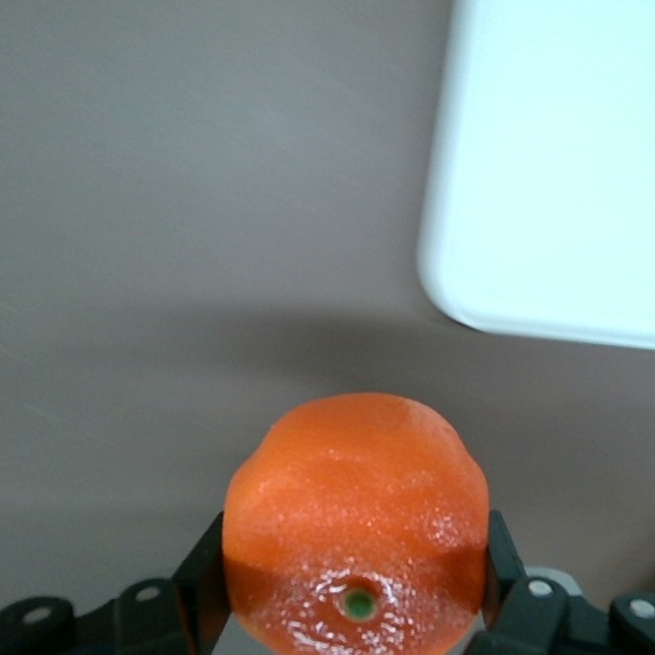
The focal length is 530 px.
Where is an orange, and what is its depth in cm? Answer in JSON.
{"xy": [355, 538], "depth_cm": 12.2}
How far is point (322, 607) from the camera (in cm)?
12.3
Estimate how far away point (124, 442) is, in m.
0.270
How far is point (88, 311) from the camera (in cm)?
25.5
